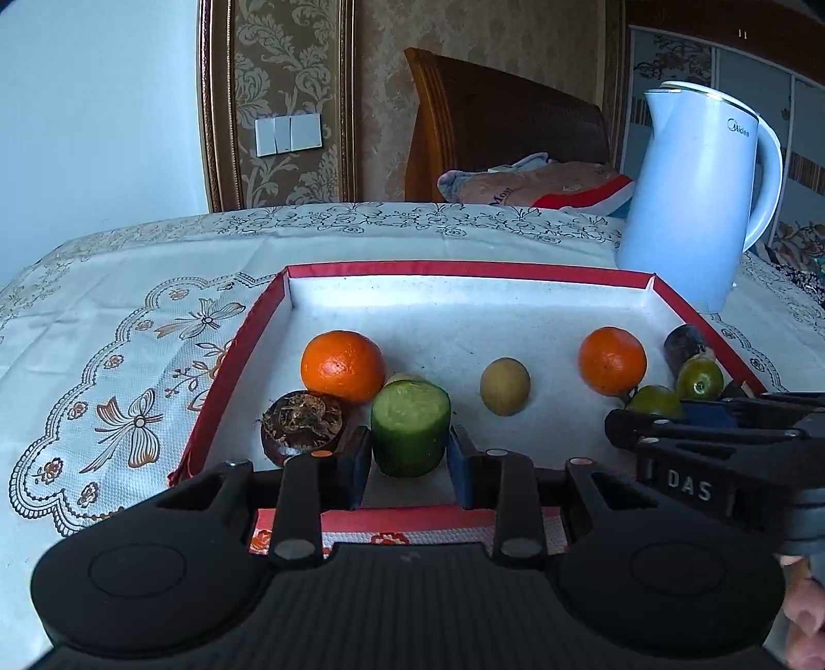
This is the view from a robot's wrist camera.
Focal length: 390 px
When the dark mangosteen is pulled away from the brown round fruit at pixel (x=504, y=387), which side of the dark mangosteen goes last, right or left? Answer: right
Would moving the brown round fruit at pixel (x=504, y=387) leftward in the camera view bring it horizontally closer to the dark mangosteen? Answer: yes
